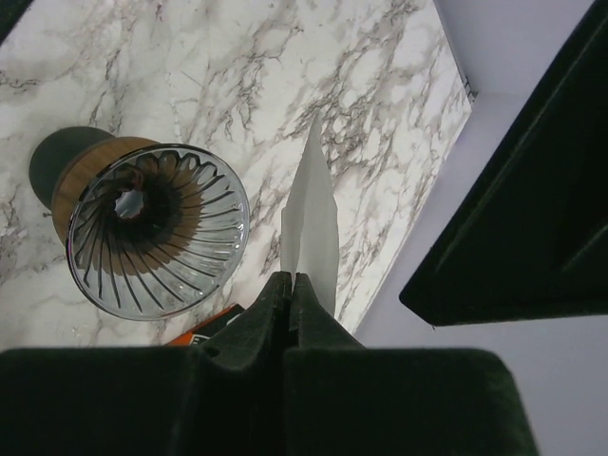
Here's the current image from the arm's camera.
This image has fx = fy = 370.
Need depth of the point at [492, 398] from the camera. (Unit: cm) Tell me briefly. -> The range from the camera to the point at [492, 398] is 3.0 cm.
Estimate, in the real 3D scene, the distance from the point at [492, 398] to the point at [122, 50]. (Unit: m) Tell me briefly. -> The real-world distance between the point at [492, 398] and the point at [122, 50] is approximately 0.411 m.
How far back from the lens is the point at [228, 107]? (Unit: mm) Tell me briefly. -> The point at [228, 107] lies at roughly 439 mm from the camera.
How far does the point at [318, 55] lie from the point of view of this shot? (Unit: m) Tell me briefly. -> The estimated depth of the point at [318, 55] from the camera is 0.505 m.
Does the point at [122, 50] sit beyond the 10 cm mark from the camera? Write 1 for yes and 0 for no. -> 1
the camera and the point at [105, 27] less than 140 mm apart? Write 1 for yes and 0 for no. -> 0
